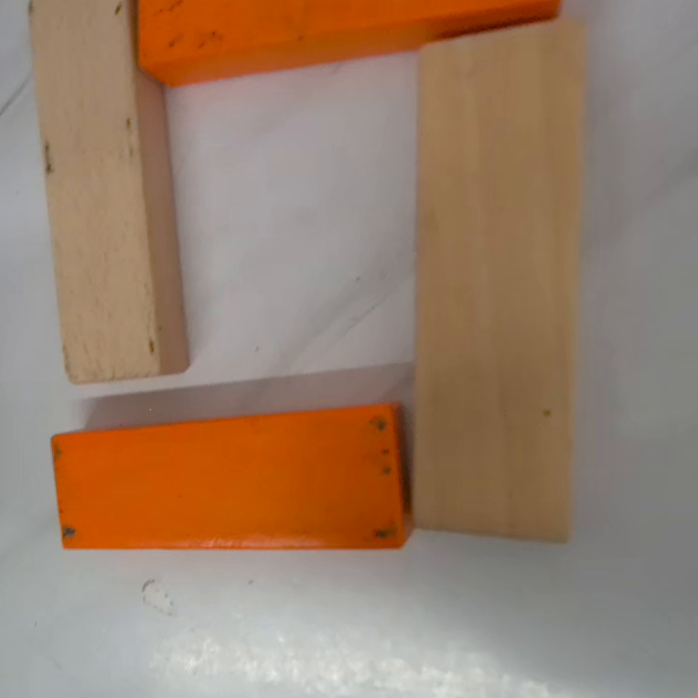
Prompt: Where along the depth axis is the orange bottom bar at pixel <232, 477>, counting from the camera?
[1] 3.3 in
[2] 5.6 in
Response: [2] 5.6 in

